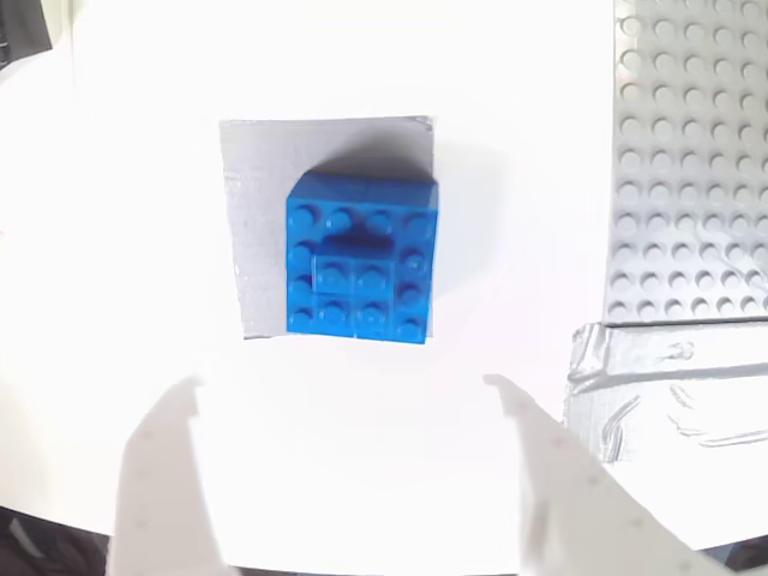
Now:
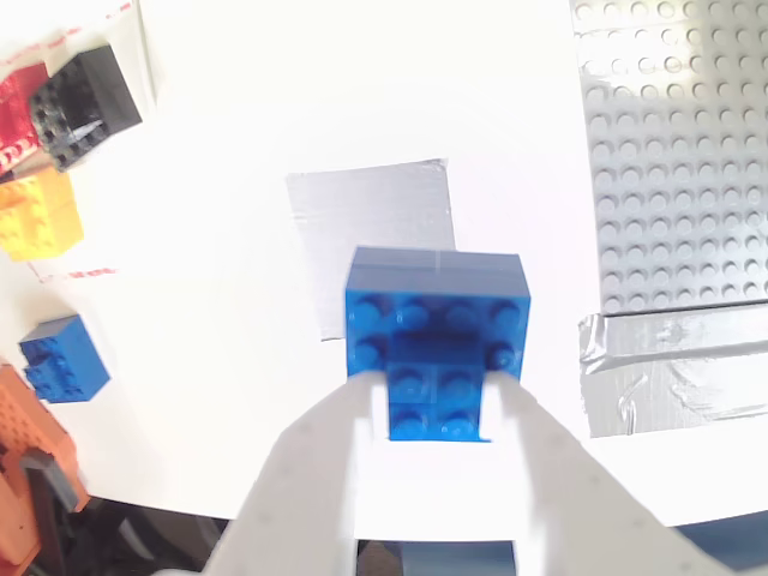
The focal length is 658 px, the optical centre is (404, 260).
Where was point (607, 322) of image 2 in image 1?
[609, 333]
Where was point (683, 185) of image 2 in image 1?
[718, 178]
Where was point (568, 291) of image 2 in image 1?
[566, 294]
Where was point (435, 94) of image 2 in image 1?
[432, 34]
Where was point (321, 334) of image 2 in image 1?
[244, 330]
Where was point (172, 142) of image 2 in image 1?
[84, 76]
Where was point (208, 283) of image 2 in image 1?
[112, 259]
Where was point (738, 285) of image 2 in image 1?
[760, 298]
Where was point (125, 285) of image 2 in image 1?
[15, 255]
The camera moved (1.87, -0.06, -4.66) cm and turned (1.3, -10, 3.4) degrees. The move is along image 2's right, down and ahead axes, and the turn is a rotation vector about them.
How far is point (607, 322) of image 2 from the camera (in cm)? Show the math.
In image 1: (609, 333)
Lens distortion: too large to triangulate
Depth by eye ≈ 20.1 cm
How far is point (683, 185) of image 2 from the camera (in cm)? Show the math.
In image 1: (718, 178)
Lens distortion: too large to triangulate
Depth by eye ≈ 17.6 cm
